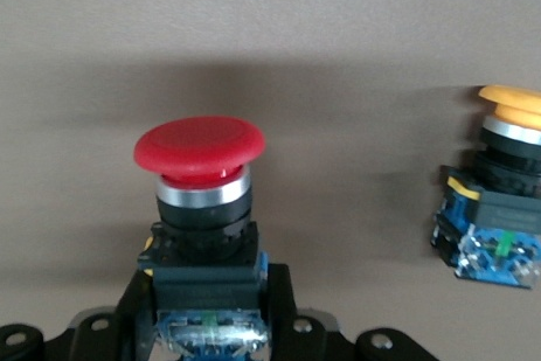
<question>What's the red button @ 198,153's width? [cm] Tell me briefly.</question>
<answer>I'd put it at 3.7 cm.</answer>
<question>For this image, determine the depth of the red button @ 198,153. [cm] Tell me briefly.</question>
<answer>12.7 cm or so.</answer>
